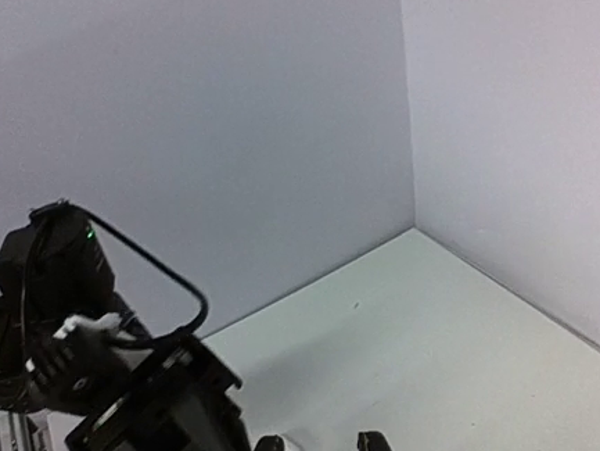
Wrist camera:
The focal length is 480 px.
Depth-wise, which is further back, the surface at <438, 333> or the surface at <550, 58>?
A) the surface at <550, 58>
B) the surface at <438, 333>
B

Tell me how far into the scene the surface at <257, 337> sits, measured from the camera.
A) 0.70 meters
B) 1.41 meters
A

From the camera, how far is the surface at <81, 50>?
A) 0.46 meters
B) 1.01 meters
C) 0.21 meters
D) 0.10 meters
A

